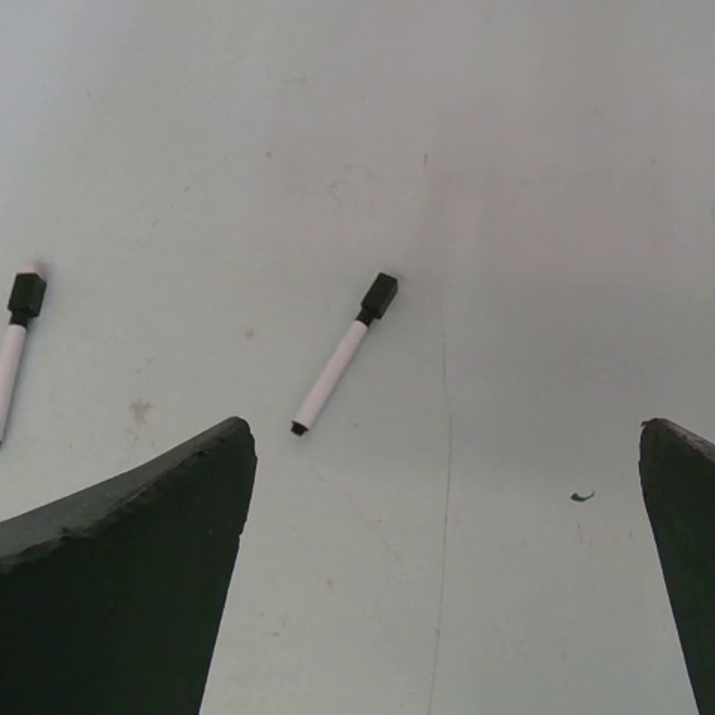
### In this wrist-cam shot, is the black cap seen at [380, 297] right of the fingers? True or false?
False.

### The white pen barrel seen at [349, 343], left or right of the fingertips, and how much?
Left by 5.5 cm.

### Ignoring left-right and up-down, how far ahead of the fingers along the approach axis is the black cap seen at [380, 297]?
About 18.1 cm.

